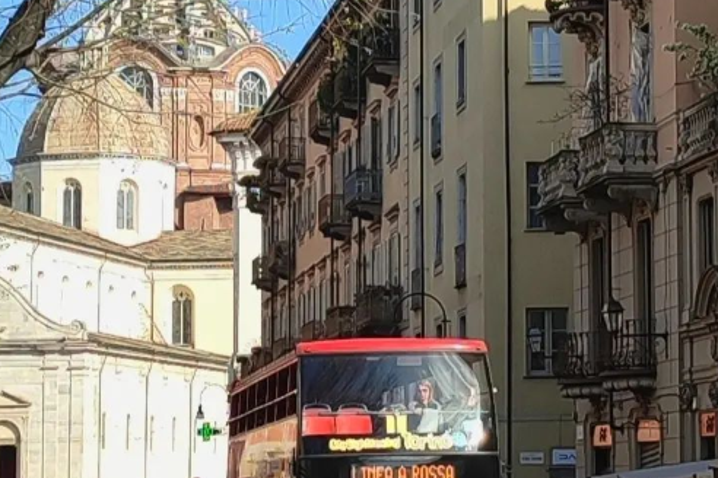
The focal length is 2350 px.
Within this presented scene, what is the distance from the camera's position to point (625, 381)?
39.4 m

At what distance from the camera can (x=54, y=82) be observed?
13.9 meters

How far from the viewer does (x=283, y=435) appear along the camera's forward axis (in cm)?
2644

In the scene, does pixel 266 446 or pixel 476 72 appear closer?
pixel 266 446

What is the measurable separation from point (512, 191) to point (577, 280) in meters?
6.72

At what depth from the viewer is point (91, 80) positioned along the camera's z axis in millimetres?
14250

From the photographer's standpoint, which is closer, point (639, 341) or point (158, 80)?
point (158, 80)

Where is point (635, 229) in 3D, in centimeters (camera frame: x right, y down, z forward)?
(472, -16, 4035)

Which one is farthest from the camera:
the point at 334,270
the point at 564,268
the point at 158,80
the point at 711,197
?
the point at 334,270

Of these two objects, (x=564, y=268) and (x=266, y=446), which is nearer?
(x=266, y=446)

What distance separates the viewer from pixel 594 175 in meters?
39.4

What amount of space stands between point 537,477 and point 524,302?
3.76 metres

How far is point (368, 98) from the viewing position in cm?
6492

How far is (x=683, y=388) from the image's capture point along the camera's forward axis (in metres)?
37.4

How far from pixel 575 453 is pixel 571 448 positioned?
4399 millimetres

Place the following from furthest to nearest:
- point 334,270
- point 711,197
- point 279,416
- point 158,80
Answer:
1. point 334,270
2. point 711,197
3. point 279,416
4. point 158,80

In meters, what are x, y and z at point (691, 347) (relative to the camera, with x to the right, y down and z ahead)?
(5.23, 1.71, 37.21)

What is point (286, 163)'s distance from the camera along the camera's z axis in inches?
3050

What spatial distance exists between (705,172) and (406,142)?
2299 cm

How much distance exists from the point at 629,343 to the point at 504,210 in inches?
448

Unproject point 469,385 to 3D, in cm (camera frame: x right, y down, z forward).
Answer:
(119, 158, 2540)

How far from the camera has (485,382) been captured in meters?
25.4

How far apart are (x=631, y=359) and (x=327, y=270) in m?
34.2
